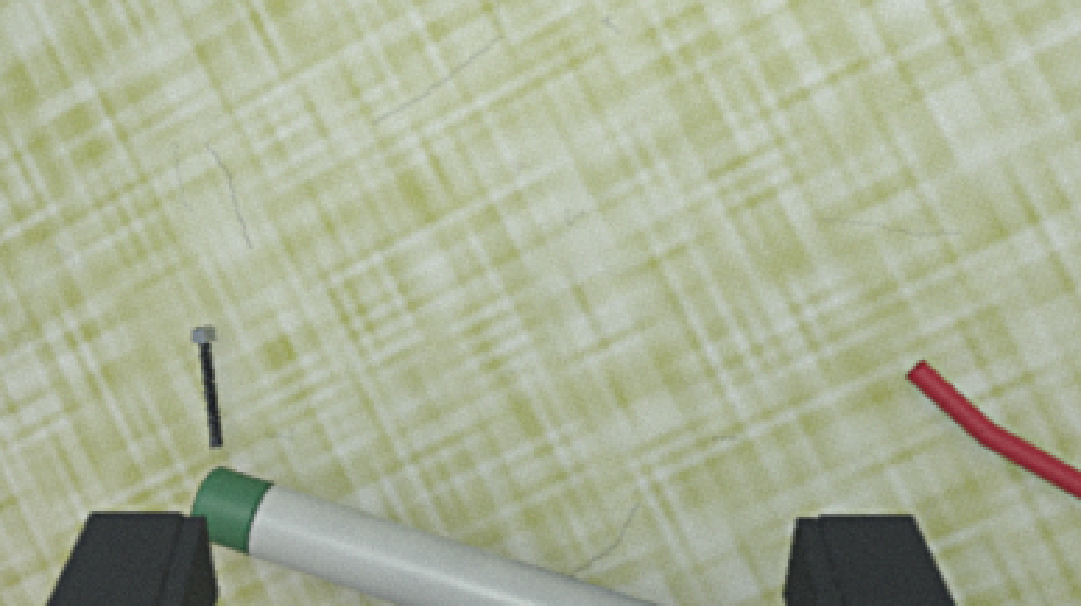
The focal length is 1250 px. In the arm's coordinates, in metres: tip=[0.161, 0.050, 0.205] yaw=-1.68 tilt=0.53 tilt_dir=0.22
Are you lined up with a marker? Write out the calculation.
Marker: pixel (487, 593)
Spot straight below the gripper: (621, 346)
Error right in the picture: about -0.023 m
Error up in the picture: about -0.046 m
Picture right, in the arm's axes = (cos(yaw), sin(yaw)) = (cos(-1.68), sin(-1.68)) = (-0.109, -0.994)
Picture up, in the arm's axes = (-sin(yaw), cos(yaw)) = (0.994, -0.109)
Move = error right * picture right + error up * picture up = -0.023 * (-0.109, -0.994) + (-0.046) * (0.994, -0.109) = (-0.043, 0.028) m
Goal = tip + move = (0.161, 0.050) + (-0.043, 0.028) = (0.118, 0.078) m
Length of the move = sqrt((-0.043)^2 + 0.028^2) = 0.051 m
Lined up (within 0.02 m)? 0.051 >= 0.02, so no
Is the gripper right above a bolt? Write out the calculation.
Bolt: pixel (208, 383)
Spot straight below the gripper: (621, 346)
Error right in the picture: about -0.084 m
Error up in the picture: about -0.010 m
Picture right, in the arm's axes = (cos(yaw), sin(yaw)) = (cos(-1.68), sin(-1.68)) = (-0.109, -0.994)
Picture up, in the arm's axes = (-sin(yaw), cos(yaw)) = (0.994, -0.109)
Move = error right * picture right + error up * picture up = -0.084 * (-0.109, -0.994) + (-0.010) * (0.994, -0.109) = (-0.001, 0.085) m
Goal = tip + move = (0.161, 0.050) + (-0.001, 0.085) = (0.160, 0.135) m
Length of the move = sqrt((-0.001)^2 + 0.085^2) = 0.085 m
Lined up (within 0.02 m)? 0.085 >= 0.02, so no
